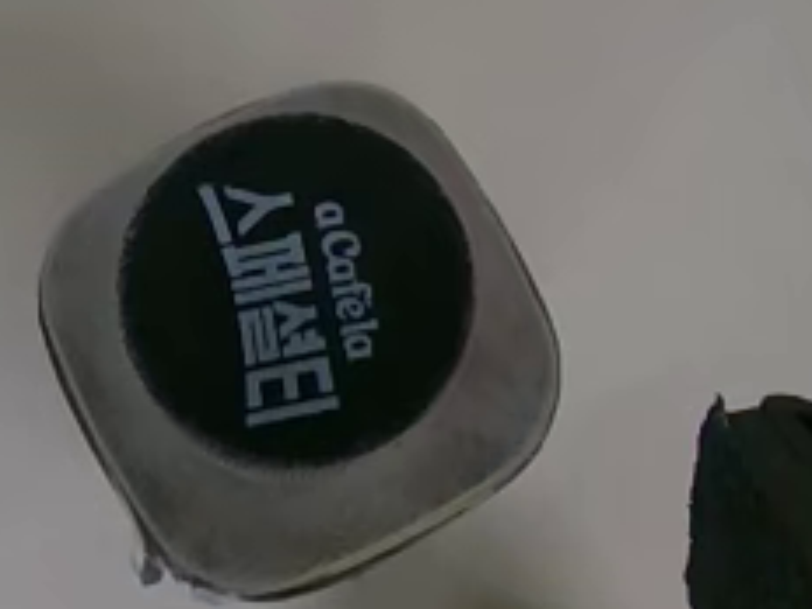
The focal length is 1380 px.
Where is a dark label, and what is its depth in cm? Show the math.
Position in the image: (299, 274)
Edge pixels: (120, 290), (470, 290)
Size in pixels = 470 - 120 = 350 px
Actual size ~ 3.8 cm
Distance from the camera = focal length * actual size / size in pixels = 1380 * 3.8 / 350 = 15.0 cm
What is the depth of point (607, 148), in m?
0.317
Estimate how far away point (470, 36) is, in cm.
31.9
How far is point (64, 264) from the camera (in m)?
0.193
